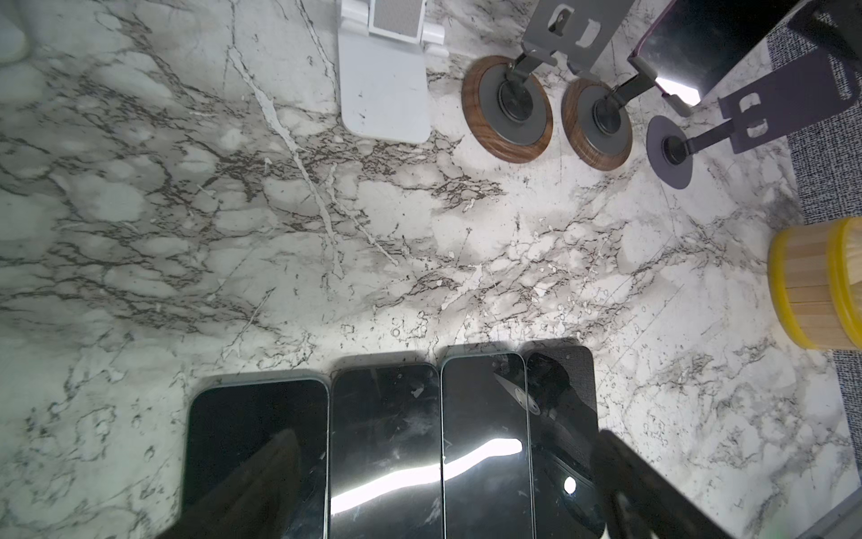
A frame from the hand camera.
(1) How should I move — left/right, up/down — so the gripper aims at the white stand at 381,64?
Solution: 4 cm to the left; 12 cm up
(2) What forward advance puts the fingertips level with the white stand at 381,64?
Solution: 21 cm
